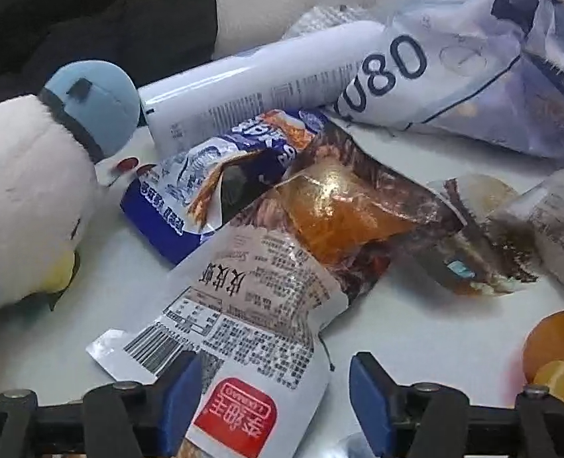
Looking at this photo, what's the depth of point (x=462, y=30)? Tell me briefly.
I'd estimate 28.2 cm.
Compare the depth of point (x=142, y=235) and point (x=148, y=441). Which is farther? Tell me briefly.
Probably point (x=142, y=235).
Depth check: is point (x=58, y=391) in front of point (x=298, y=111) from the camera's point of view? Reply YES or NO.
YES
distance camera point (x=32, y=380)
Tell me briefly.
Depth: 22.4 cm.
